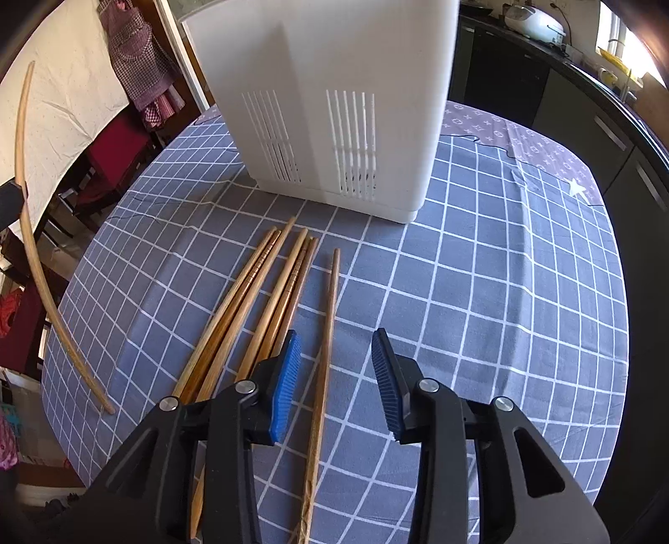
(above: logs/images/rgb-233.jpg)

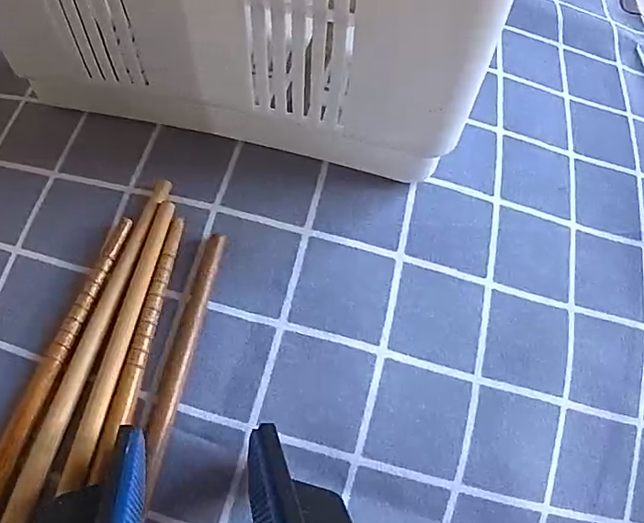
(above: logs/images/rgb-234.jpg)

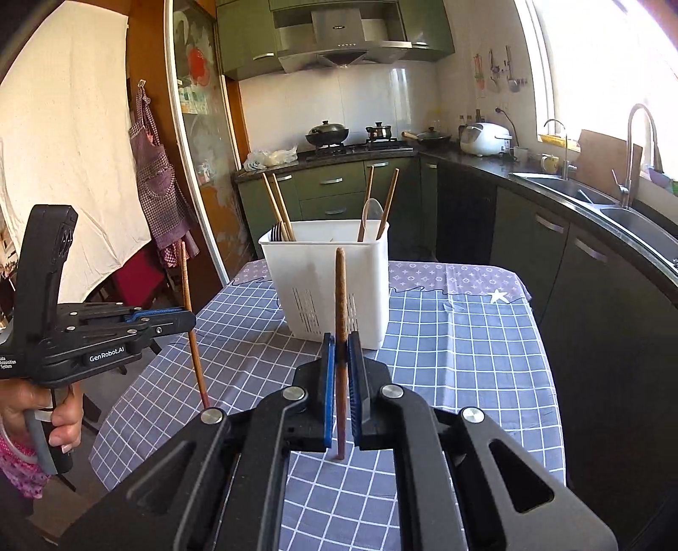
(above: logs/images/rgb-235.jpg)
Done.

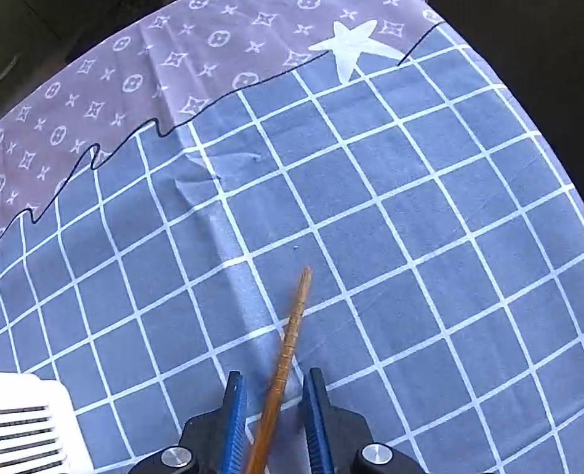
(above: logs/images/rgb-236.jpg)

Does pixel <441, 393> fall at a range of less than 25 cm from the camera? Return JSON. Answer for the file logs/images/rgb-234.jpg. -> {"result": true}
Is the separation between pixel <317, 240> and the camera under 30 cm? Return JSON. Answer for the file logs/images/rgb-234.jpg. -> {"result": true}
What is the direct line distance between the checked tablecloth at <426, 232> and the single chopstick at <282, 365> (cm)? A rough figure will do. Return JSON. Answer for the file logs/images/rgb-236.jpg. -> {"result_cm": 7}
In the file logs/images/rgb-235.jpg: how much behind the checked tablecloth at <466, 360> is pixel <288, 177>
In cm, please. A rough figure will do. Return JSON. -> {"result_cm": 134}
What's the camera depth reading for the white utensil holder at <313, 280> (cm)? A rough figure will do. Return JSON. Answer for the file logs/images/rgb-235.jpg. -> {"result_cm": 29}
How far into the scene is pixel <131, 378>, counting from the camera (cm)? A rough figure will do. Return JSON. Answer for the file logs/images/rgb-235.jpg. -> {"result_cm": 119}
